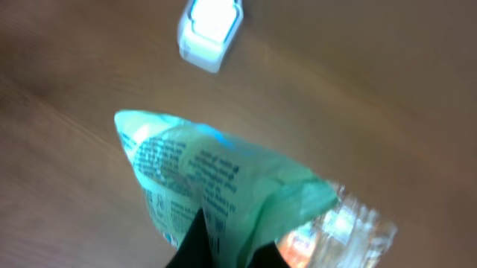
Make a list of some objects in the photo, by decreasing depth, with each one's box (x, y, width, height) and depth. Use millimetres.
white plastic container: [177, 0, 66, 73], 439 mm
clear plastic packet: [277, 184, 120, 84], 407 mm

